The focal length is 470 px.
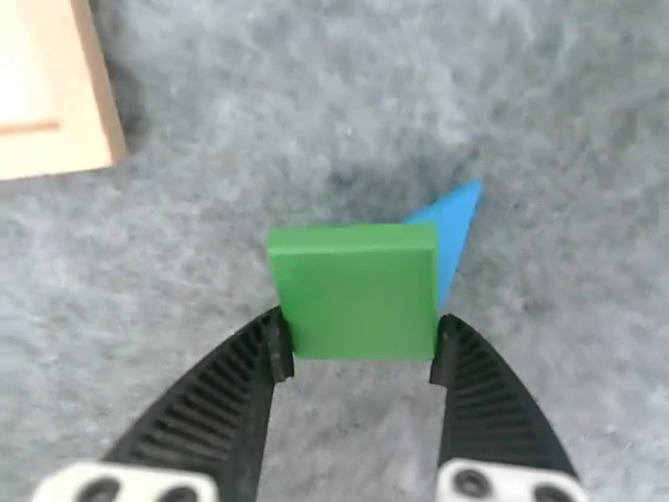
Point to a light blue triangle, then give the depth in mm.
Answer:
(452, 224), 121 mm

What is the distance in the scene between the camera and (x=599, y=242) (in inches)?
5.57

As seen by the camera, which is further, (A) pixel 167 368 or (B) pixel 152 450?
(A) pixel 167 368

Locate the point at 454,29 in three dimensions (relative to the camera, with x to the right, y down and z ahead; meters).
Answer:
(0.031, -0.053, 0.117)

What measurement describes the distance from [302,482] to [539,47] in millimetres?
153

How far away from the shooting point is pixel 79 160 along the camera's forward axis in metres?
0.118

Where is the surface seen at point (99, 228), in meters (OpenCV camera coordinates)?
(-0.062, -0.005, 0.128)

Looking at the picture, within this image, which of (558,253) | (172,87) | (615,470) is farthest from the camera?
(615,470)

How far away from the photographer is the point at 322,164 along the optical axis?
12.7cm

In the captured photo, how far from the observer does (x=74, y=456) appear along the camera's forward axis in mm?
155

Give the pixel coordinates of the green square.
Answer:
(352, 288)

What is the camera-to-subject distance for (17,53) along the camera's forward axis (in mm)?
112

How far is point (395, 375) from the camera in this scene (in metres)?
0.152

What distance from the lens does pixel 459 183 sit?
0.131 m

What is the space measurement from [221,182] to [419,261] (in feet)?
0.189

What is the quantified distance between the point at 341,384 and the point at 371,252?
0.065 m

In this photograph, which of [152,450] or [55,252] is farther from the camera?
[55,252]

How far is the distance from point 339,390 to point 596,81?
11.5 centimetres

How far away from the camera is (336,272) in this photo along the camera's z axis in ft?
0.351
